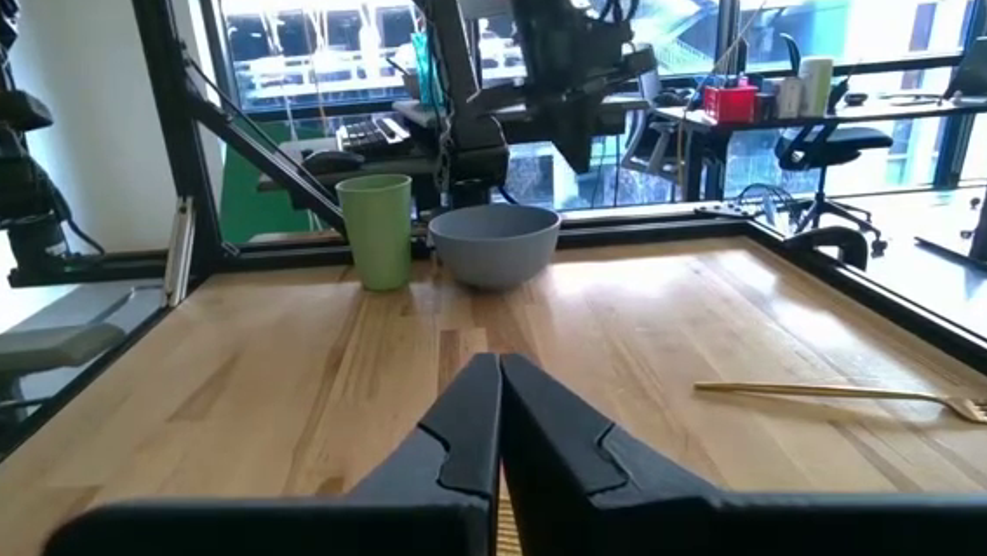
Prompt: Please give the horizontal and the vertical move that line up the jaws with the fork seen at <832, 391>. Give it in mm.
Response: right by 264 and down by 162

Prompt: Determine the axial distance between the fingertips and the fork seen at <832, 391>. Give it in mm. Just the number.
Response: 255

